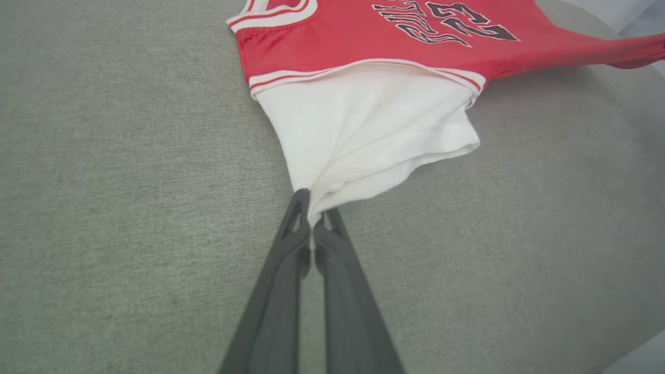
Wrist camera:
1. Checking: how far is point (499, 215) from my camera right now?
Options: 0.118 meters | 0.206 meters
0.206 meters
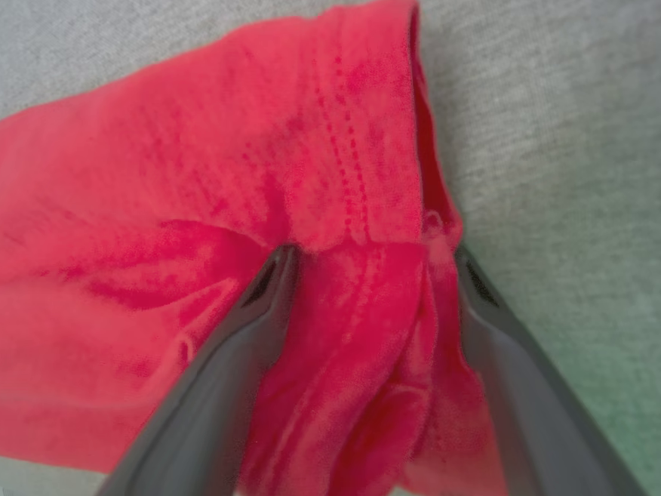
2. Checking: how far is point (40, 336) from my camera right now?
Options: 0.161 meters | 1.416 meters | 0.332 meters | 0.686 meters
0.161 meters
